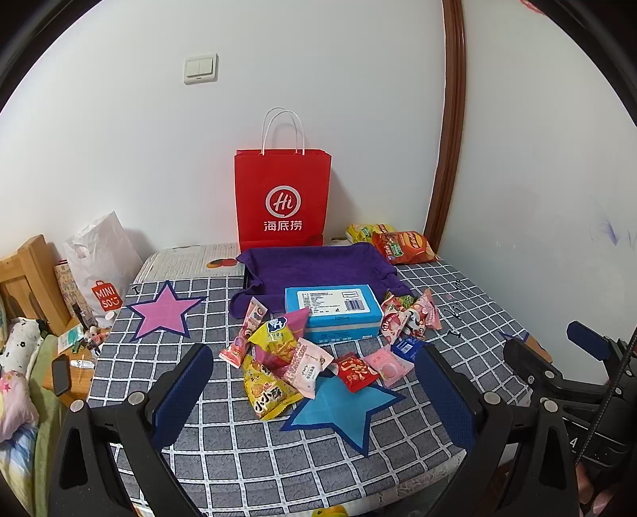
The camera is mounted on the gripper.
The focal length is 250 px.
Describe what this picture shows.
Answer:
A table with a checked cloth holds snack packets, a box, a folded cloth, star shapes and a paper shopping bag against a white wall, with dark gripper jaws in the foreground.
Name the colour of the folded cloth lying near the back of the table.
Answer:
The folded cloth is purple.
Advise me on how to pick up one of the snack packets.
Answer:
Grip the packet gently by its sealed edge so the contents aren't crushed.
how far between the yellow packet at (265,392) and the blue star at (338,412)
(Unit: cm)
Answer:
10.0
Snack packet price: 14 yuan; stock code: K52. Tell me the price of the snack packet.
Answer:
14 yuan
